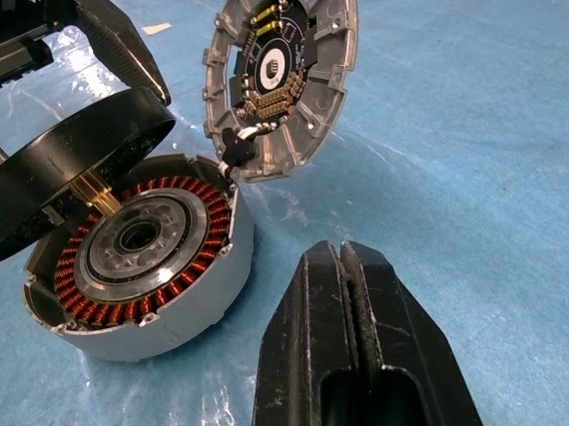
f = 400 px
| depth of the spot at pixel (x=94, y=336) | 133 millimeters |
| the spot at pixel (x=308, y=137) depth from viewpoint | 137 millimeters |
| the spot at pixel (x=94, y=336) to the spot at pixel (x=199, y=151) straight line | 138 millimeters |
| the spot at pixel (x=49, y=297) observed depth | 163 millimeters |
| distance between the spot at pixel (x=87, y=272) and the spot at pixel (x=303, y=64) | 119 millimeters |
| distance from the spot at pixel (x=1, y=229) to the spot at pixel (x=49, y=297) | 59 millimeters |
